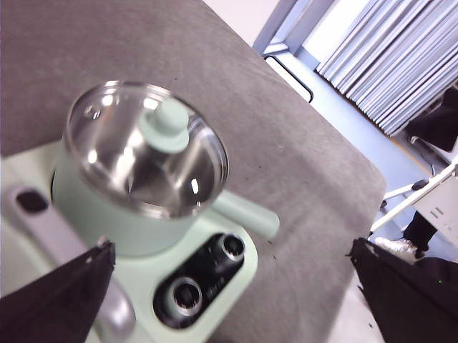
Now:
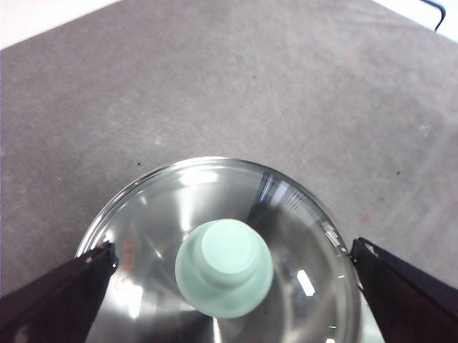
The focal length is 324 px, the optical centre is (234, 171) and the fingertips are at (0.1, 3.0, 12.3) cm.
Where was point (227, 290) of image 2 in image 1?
[167, 135]
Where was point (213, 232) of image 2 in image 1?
[168, 103]
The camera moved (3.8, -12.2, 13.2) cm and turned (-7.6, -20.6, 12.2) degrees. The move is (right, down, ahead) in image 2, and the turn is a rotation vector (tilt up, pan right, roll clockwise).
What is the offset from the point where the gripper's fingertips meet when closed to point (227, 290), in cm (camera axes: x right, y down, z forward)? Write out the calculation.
Same point in image 1: (167, 135)
Lens distortion: small
Corrected for the turn = (167, 135) rotated by (7.6, 20.6, -12.2) degrees = (273, 94)
Disparity in y = 94 - 290 = -196 px
Pixels from centre = 94 - 171 = -77 px
Depth = (focal length * move down - pixels from centre * move ahead) / disparity = (324 * (-12.2) - (-77) * 13.2) / (-196) = (-3952.8 - (-1016.4)) / (-196) = -2936.4 / (-196) = 15.0 cm
Right of the camera = (x - centre x) * depth / focal length = (227 - 234) * 15.0 / 324 = -0.3 cm
Down from the camera = (y - centre y) * depth / focal length = (290 - 171) * 15.0 / 324 = 5.5 cm
Offset = (right, down, depth) - fingertips = (-0.3, 5.5, 15.0) - (0.1, 3.0, 12.3) = (-0.4, 2.5, 2.7) cm
Would the fingertips close on that exact spot? no
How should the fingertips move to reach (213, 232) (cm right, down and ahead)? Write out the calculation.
Same point in image 1: (168, 103)
Lens distortion: small
Corrected for the turn = (168, 103) rotated by (7.6, 20.6, -12.2) degrees = (267, 61)
Disparity in y = 61 - 232 = -171 px
Pixels from centre = 61 - 171 = -110 px
Depth = (focal length * move down - pixels from centre * move ahead) / disparity = (324 * (-12.2) - (-110) * 13.2) / (-171) = (-3952.8 - (-1452)) / (-171) = -2500.8 / (-171) = 14.6 cm
Right of the camera = (x - centre x) * depth / focal length = (213 - 234) * 14.6 / 324 = -0.9 cm
Down from the camera = (y - centre y) * depth / focal length = (232 - 171) * 14.6 / 324 = 2.7 cm
Offset = (right, down, depth) - fingertips = (-0.9, 2.7, 14.6) - (0.1, 3.0, 12.3) = (-1.0, -0.3, 2.3) cm
Would the fingertips close on that exact spot? no
